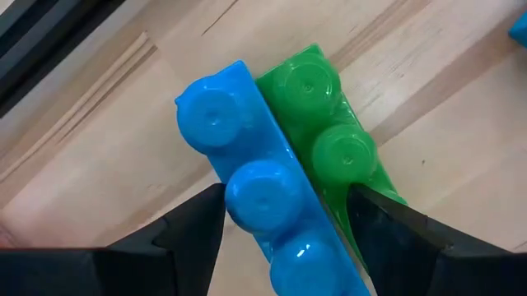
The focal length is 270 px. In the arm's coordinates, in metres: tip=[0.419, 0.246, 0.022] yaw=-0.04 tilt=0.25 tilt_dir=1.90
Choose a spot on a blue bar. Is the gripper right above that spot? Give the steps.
Blue bar: pixel (256, 193)
Where the gripper would land: (289, 196)
Gap right in the image ≈ -0.009 m
Gap up in the image ≈ 0.010 m
Image right, in the arm's axes = (cos(yaw), sin(yaw)) = (cos(-0.04), sin(-0.04)) = (0.999, -0.040)
Image up, in the arm's axes = (-sin(yaw), cos(yaw)) = (0.040, 0.999)
Move = gap right * image right + gap up * image up = -0.009 * (0.999, -0.040) + 0.010 * (0.040, 0.999) = (-0.009, 0.010) m
Goal = tip + move = (0.419, 0.246) + (-0.009, 0.010) = (0.410, 0.256) m
Length of the move = sqrt((-0.009)^2 + 0.010^2) = 0.013 m
Lined up (within 0.02 m)? 0.013 < 0.02, so yes
